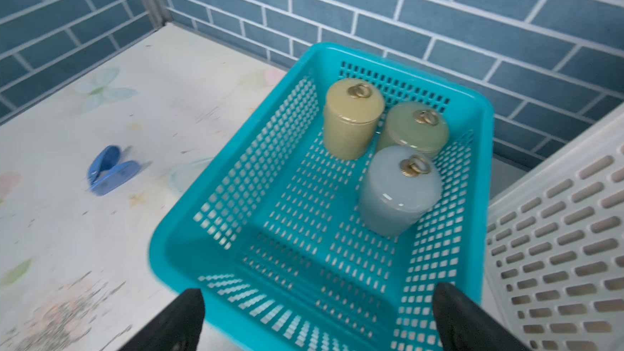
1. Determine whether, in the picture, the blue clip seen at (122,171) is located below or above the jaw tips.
above
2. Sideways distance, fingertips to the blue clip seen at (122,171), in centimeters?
left: 26.9 cm
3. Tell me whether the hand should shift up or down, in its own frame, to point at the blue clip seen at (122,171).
down
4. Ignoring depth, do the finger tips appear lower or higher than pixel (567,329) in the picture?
higher
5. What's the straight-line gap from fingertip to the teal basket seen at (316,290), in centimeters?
20.9 cm
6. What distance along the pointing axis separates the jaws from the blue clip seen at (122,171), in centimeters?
22.9 cm
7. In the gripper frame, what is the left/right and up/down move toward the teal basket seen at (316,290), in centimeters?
right: 0.6 cm and down: 16.9 cm
